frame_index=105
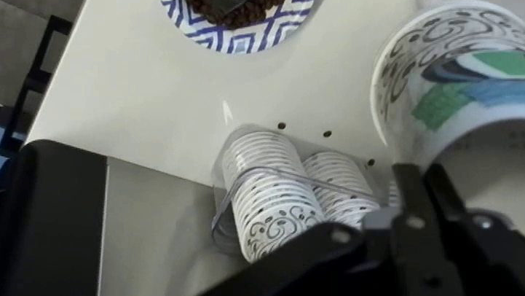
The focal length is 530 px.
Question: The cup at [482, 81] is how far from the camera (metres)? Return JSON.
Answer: {"answer_m": 0.162}

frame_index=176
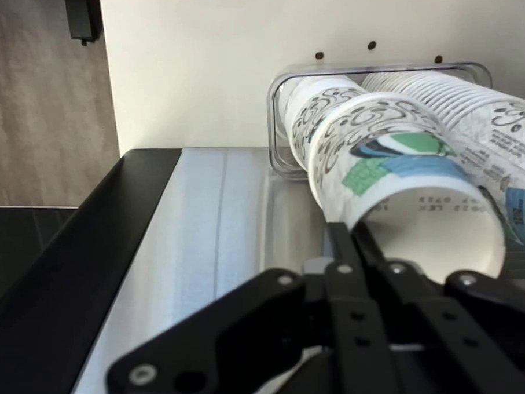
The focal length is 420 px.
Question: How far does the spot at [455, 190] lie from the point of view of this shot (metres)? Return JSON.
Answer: {"answer_m": 0.157}

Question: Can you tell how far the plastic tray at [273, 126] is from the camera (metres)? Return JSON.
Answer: {"answer_m": 0.427}

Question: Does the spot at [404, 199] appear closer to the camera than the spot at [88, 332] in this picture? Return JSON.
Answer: {"answer": true}

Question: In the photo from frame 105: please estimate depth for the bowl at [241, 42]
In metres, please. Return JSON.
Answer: {"answer_m": 0.540}

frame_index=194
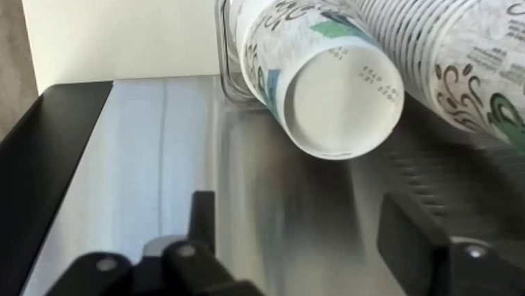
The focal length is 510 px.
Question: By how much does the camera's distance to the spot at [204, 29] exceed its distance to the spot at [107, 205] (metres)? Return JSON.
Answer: {"answer_m": 0.217}

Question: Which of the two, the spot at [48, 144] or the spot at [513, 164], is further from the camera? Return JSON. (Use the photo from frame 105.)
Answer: {"answer": "spot at [48, 144]"}

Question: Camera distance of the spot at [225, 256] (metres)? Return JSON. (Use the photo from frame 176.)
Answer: {"answer_m": 0.319}

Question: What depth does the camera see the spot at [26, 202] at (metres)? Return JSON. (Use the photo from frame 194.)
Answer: {"answer_m": 0.285}

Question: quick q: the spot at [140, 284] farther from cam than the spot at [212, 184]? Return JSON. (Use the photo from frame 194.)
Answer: {"answer": false}

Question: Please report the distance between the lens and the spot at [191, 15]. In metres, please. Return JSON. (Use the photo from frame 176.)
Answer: {"answer_m": 0.476}

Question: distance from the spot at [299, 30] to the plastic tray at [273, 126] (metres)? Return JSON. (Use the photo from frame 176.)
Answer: {"answer_m": 0.136}

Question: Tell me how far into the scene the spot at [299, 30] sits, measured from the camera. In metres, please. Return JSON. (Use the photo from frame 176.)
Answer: {"answer_m": 0.486}

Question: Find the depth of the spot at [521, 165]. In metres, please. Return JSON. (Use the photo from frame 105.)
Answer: {"answer_m": 0.166}

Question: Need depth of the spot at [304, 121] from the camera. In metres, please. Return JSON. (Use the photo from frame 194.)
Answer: {"answer_m": 0.281}

